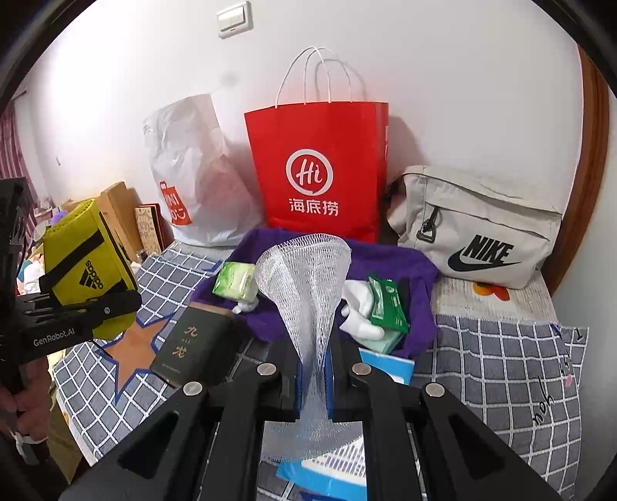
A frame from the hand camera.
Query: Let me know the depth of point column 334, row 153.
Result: 34 cm
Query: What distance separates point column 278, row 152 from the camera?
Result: 38 cm
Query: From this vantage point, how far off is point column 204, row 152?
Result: 36 cm
